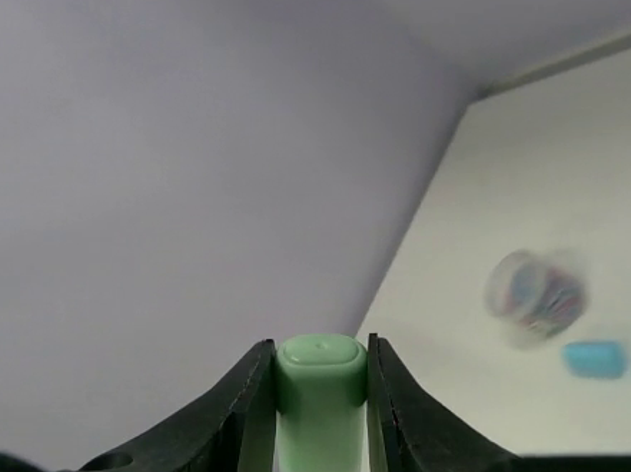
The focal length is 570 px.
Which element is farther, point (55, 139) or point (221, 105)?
point (221, 105)

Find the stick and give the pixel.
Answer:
(319,418)

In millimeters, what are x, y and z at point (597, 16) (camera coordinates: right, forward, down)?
(292, 587, -228)

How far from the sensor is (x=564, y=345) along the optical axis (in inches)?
16.69

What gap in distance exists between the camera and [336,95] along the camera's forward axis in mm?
750

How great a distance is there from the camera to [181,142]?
69.1 centimetres

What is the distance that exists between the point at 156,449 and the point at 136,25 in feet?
2.224

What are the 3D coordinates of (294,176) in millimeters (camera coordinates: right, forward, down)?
(-27, 735, -75)

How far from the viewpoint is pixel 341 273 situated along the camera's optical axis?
0.759 m

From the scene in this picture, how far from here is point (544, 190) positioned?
1.821 feet

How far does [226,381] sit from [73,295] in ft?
1.986

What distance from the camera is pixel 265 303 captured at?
2.388 feet

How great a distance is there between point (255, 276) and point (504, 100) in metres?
0.394

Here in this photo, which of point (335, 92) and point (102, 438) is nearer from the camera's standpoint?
point (102, 438)

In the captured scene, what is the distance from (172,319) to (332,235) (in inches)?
9.07

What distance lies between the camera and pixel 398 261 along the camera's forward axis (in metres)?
0.759

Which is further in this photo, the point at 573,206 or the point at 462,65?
the point at 462,65

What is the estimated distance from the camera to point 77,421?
662 millimetres
